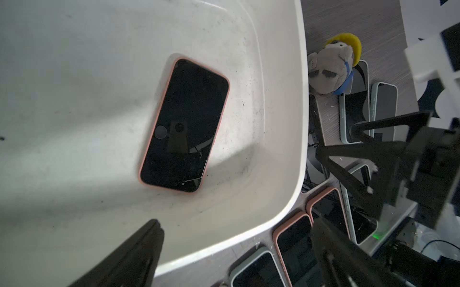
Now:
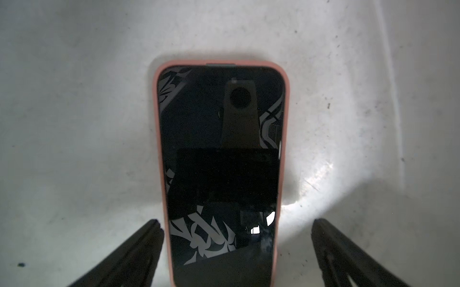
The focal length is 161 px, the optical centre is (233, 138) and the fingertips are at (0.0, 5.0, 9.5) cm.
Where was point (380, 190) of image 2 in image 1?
[257, 148]
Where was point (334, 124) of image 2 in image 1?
[244, 113]
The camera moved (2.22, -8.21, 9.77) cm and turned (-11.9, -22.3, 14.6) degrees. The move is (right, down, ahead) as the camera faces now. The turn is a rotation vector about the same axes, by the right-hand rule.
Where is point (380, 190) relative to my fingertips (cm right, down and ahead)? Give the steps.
Same point in image 1: (257, 148)
Lens distortion: small
Corrected for the turn = (257, 148) rotated by (11.9, 22.3, -14.6) degrees = (327, 97)
Parallax in y = 97 - 190 = -93 px
Pixels from centre = 97 - 138 = -41 px
Depth = (focal length · move down - pixels from centre · move ahead) / parallax = (161 · (-8.21) - (-41) · 9.77) / (-93) = (-1321.81 - (-400.57)) / (-93) = -921.24 / (-93) = 9.9 cm
Right of the camera ≈ 9.0 cm
Down from the camera ≈ 3.0 cm
From the fingertips = (right, down, depth) - fingertips = (9.0, 3.0, 9.9) - (0.0, 5.0, 9.5) = (9.0, -2.0, 0.4) cm
Between the fingers? no
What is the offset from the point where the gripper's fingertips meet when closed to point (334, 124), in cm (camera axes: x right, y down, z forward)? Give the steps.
Same point in image 1: (244, 113)
Lens distortion: small
Corrected for the turn = (244, 113) rotated by (11.9, 22.3, -14.6) degrees = (302, 61)
Parallax in y = 61 - 124 = -63 px
Pixels from centre = 61 - 138 = -77 px
Depth = (focal length · move down - pixels from centre · move ahead) / parallax = (161 · (-8.21) - (-77) · 9.77) / (-63) = (-1321.81 - (-752.29)) / (-63) = -569.52 / (-63) = 9.0 cm
Right of the camera = (x - centre x) · depth / focal length = (334 - 233) · 9.0 / 161 = 5.6 cm
Down from the camera = (y - centre y) · depth / focal length = (124 - 138) · 9.0 / 161 = -0.8 cm
From the fingertips = (right, down, depth) - fingertips = (5.6, -0.8, 9.0) - (0.0, 5.0, 9.5) = (5.6, -5.8, -0.5) cm
Between the fingers? no
